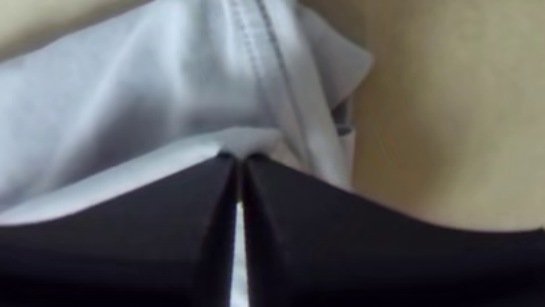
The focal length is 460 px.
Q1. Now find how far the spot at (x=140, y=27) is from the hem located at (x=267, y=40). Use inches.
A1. ~1.7 in

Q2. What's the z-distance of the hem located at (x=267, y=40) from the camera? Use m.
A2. ~0.130 m

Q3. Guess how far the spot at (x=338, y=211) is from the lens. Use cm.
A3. ~6.7 cm

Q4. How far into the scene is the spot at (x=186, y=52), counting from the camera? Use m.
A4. ~0.138 m

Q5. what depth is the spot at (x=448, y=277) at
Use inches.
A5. ~1.6 in

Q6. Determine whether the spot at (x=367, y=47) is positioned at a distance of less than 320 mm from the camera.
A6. Yes

